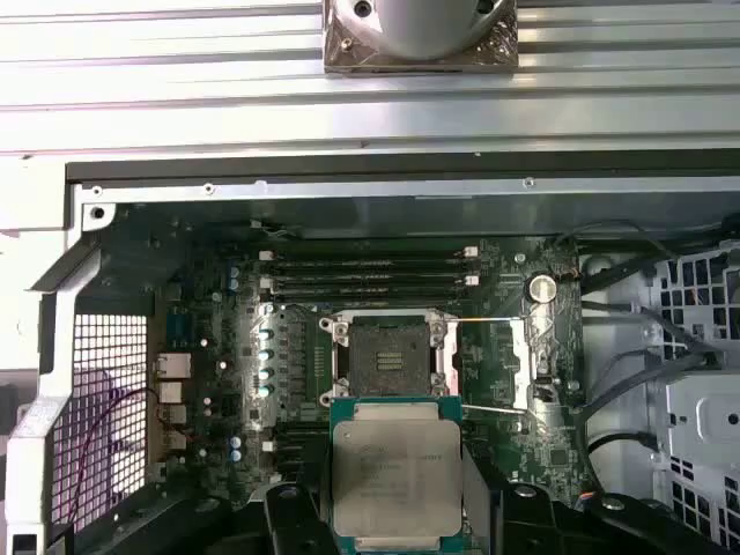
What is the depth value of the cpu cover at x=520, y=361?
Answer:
about 13.2 inches
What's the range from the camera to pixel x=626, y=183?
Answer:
about 7.7 inches
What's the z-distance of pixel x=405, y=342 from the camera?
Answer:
about 13.2 inches
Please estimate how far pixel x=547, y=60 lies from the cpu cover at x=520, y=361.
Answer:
about 9.7 inches
